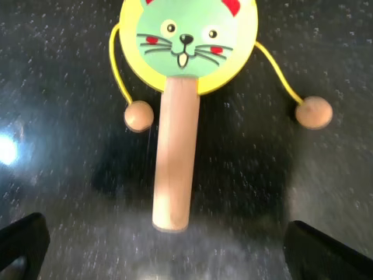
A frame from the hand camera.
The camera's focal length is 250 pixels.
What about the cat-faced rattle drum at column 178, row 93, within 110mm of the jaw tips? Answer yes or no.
Yes.
